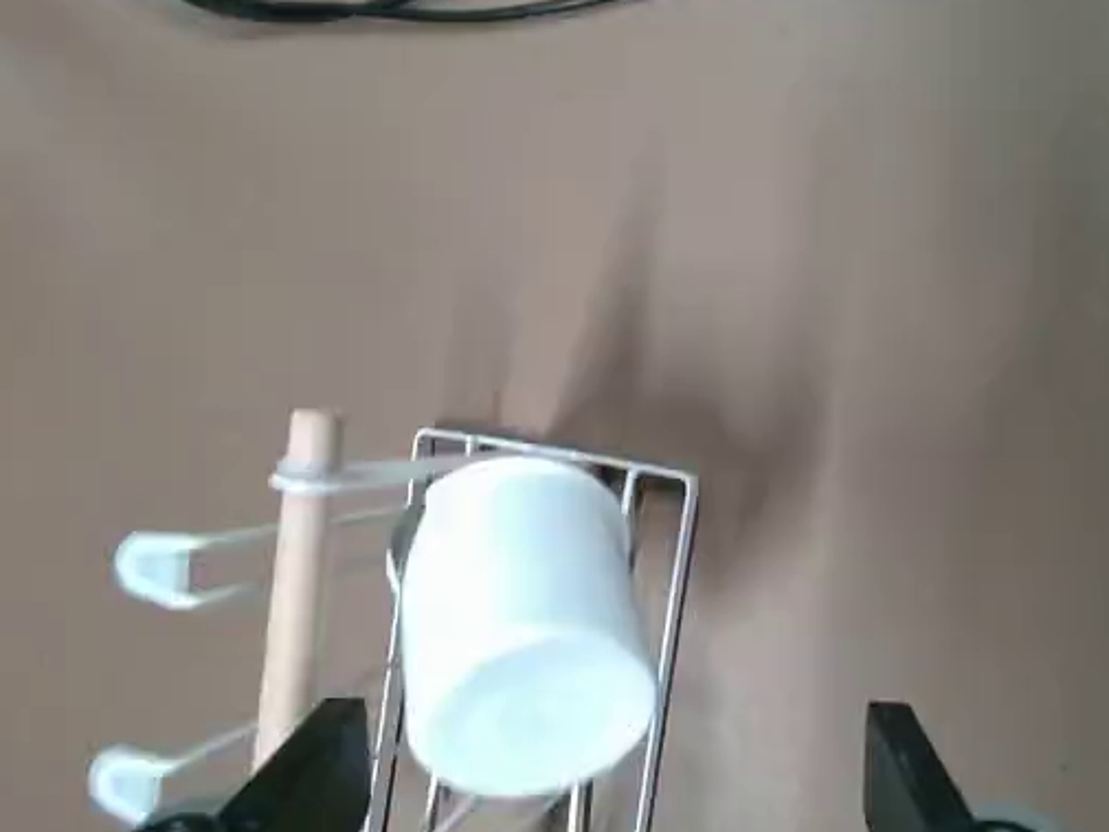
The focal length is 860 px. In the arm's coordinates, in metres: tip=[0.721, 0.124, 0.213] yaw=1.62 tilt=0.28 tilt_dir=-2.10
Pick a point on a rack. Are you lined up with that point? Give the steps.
Rack: pixel (668, 626)
Where the gripper would land: (774, 571)
Error right in the picture ≈ -0.044 m
Error up in the picture ≈ -0.024 m
Picture right, in the arm's axes = (cos(yaw), sin(yaw)) = (cos(1.62), sin(1.62)) = (-0.049, 0.999)
Picture up, in the arm's axes = (-sin(yaw), cos(yaw)) = (-0.999, -0.049)
Move = error right * picture right + error up * picture up = -0.044 * (-0.049, 0.999) + (-0.024) * (-0.999, -0.049) = (0.026, -0.043) m
Goal = tip + move = (0.721, 0.124) + (0.026, -0.043) = (0.747, 0.081) m
Length of the move = sqrt(0.026^2 + (-0.043)^2) = 0.050 m
Lined up (within 0.02 m)? 0.050 >= 0.02, so no
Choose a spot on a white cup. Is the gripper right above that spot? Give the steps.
White cup: pixel (528, 635)
Where the gripper would land: (774, 571)
Error right in the picture ≈ -0.035 m
Error up in the picture ≈ 0.005 m, ignoring height (the point only appears below the landing spot because of the viewpoint)
Picture right, in the arm's axes = (cos(yaw), sin(yaw)) = (cos(1.62), sin(1.62)) = (-0.049, 0.999)
Picture up, in the arm's axes = (-sin(yaw), cos(yaw)) = (-0.999, -0.049)
Move = error right * picture right + error up * picture up = -0.035 * (-0.049, 0.999) + 0.005 * (-0.999, -0.049) = (-0.003, -0.035) m
Goal = tip + move = (0.721, 0.124) + (-0.003, -0.035) = (0.718, 0.089) m
Length of the move = sqrt((-0.003)^2 + (-0.035)^2) = 0.035 m
Lined up (within 0.02 m)? 0.035 >= 0.02, so no
